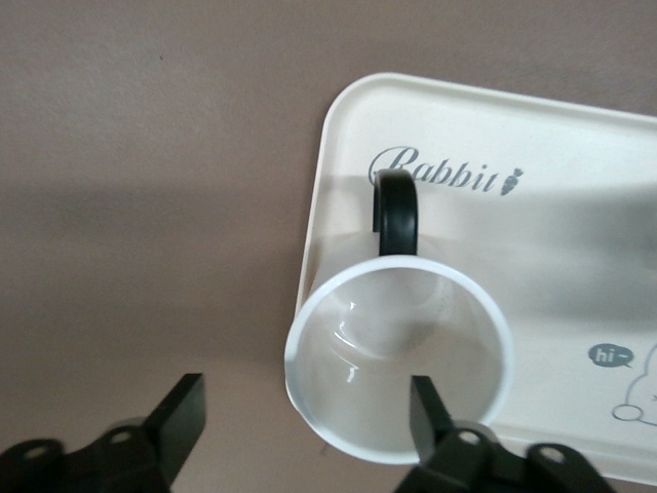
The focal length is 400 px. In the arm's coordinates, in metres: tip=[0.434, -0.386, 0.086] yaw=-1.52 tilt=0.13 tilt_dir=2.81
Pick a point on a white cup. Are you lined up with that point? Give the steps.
White cup: pixel (395, 340)
Where the gripper would land: (310, 384)
Offset right in the picture ≈ 0.046 m
Offset up in the picture ≈ -0.012 m, after correcting for the viewing angle (in raw pixels, the point is above the landing spot)
Picture right, in the arm's axes = (cos(yaw), sin(yaw)) = (cos(-1.52), sin(-1.52)) = (0.051, -0.999)
Picture up, in the arm's axes = (-sin(yaw), cos(yaw)) = (0.999, 0.051)
Move = offset right × picture right + offset up × picture up = 0.046 × (0.051, -0.999) + (-0.012) × (0.999, 0.051) = (-0.010, -0.047) m
Goal = tip + move = (0.434, -0.386) + (-0.010, -0.047) = (0.424, -0.433) m
Length of the move = √((-0.010)² + (-0.047)²) = 0.048 m
Lined up (within 0.02 m)? 0.048 ≥ 0.02, so no
